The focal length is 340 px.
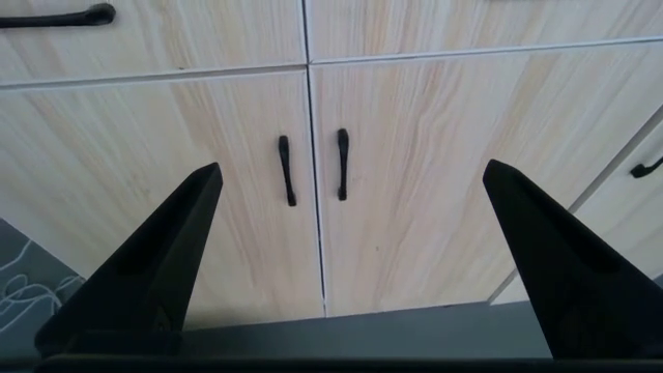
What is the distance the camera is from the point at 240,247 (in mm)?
599

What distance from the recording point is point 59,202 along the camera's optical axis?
46.1 cm

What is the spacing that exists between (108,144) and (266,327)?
0.705m

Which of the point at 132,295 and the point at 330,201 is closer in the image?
the point at 132,295

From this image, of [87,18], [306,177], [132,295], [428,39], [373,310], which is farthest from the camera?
[373,310]

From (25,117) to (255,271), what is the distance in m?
0.441

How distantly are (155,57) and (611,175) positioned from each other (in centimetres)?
67.9

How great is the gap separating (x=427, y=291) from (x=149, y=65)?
0.785 meters

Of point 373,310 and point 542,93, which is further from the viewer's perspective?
point 373,310

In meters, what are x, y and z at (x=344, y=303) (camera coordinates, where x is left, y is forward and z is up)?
(-0.034, 0.858, -0.300)

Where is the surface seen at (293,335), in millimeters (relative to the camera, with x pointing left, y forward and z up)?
(102, 924, -411)

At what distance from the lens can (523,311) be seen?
947mm

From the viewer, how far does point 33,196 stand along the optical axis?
0.448 metres

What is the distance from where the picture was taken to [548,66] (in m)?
0.392

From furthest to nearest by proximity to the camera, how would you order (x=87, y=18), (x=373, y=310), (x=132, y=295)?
(x=373, y=310)
(x=87, y=18)
(x=132, y=295)

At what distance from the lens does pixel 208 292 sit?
741 millimetres

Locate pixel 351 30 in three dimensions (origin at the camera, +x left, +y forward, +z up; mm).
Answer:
(-20, 329, 150)

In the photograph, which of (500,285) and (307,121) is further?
(500,285)

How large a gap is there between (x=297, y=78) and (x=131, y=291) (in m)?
0.318

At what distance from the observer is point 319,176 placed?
47.4cm

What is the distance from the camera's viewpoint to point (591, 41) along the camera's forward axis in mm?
374

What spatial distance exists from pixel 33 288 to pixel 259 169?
1115mm

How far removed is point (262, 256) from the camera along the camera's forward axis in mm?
630
